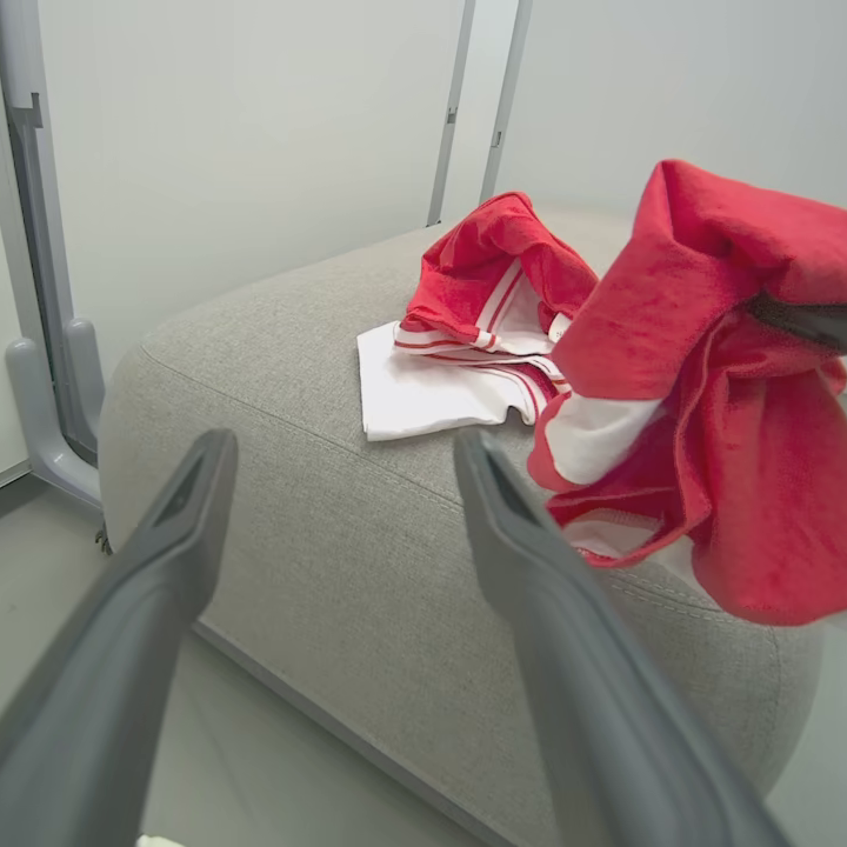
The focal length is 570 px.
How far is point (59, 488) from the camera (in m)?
0.80
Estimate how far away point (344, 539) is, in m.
0.37
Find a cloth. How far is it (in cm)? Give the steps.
Position in the image: (695, 437)
Opposite edges: (614, 566), (728, 180)
Span in the image = √((728 − 614)² + (566 − 180)²) = 402 px
Real span ≈ 13.1 cm
Depth = focal length × real span / span in the image = 570 × 13.1 / 402 = 18.6 cm
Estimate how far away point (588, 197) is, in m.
1.29
